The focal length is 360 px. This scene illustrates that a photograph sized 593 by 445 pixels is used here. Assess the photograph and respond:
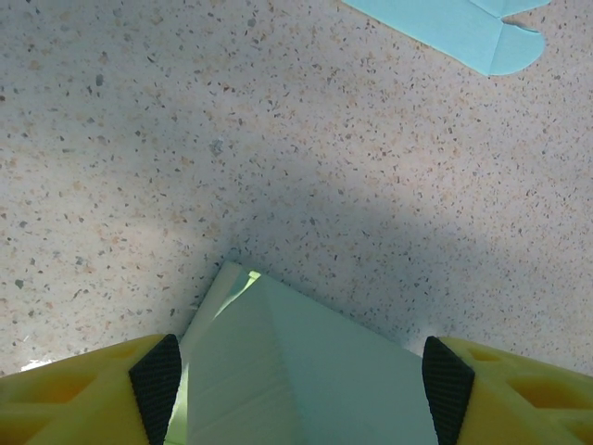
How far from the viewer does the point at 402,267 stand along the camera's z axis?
0.840ft

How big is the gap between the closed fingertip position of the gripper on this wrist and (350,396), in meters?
0.045

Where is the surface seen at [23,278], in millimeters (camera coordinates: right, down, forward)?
(-131, 27, 172)

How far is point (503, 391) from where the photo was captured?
0.205 ft

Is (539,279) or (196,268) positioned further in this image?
(539,279)

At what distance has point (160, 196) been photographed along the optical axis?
191 mm

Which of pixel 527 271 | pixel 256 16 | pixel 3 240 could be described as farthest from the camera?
pixel 527 271

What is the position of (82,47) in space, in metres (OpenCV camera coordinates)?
(-0.102, -0.083, 0.170)

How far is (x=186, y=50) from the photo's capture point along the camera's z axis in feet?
0.614

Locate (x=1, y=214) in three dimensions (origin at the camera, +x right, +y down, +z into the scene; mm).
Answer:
(-137, -3, 166)

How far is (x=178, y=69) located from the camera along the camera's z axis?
0.187 metres

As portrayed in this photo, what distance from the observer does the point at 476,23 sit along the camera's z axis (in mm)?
252

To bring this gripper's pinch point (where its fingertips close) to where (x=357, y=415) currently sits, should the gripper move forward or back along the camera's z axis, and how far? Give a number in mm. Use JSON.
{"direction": "forward", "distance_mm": 23}

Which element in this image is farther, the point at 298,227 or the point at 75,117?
the point at 298,227

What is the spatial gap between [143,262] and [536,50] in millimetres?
300

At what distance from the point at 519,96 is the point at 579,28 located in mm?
87

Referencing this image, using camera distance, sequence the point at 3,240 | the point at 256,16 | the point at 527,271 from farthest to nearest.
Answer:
the point at 527,271
the point at 256,16
the point at 3,240

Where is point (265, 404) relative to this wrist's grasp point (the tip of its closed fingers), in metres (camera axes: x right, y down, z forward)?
(-0.010, 0.020, 0.014)

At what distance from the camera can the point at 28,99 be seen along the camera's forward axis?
16.4cm

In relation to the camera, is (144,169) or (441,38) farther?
(441,38)

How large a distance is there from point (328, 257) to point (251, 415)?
0.445 ft

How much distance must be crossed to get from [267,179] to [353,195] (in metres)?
0.059

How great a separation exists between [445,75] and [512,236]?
0.143m

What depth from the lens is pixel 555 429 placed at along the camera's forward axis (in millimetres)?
53

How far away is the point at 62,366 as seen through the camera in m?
0.071

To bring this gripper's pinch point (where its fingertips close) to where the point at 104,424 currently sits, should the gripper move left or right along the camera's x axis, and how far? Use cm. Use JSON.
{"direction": "left", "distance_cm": 3.3}

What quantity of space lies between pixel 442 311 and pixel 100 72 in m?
0.270
